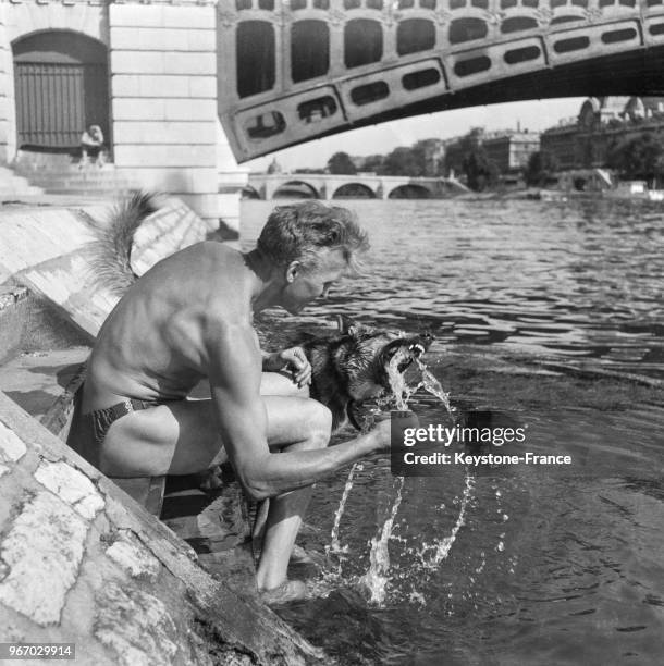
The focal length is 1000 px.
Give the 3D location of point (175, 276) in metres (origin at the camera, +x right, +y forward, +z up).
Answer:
(-0.49, 3.15, 0.18)

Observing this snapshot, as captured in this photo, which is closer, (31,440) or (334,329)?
(31,440)

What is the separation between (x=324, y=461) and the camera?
3.19 metres

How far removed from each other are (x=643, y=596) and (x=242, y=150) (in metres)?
25.1

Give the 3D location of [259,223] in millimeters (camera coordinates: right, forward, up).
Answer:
(-2839, 39156, 4290)

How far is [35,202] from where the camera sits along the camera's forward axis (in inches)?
517

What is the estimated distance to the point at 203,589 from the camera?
2805mm

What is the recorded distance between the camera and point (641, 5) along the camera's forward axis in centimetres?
3272

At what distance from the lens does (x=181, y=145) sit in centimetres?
2552

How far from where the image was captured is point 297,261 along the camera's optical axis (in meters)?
3.11

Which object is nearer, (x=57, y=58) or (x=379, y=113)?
(x=57, y=58)

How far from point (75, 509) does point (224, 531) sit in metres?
1.15

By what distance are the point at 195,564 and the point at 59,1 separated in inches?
936

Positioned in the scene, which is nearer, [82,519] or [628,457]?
[82,519]

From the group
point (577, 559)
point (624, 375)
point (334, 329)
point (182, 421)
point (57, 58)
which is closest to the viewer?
point (182, 421)

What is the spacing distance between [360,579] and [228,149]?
2428cm

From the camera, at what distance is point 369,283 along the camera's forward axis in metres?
16.0

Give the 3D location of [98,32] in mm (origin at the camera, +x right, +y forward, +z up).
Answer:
(-5817, 24875, 7499)

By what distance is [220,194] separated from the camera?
86.1ft

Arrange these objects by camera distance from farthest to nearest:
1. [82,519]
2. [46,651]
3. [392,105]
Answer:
[392,105] → [82,519] → [46,651]

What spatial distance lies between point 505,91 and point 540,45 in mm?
4712

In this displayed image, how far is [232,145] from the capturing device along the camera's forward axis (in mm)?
27500

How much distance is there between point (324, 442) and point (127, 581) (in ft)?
3.54
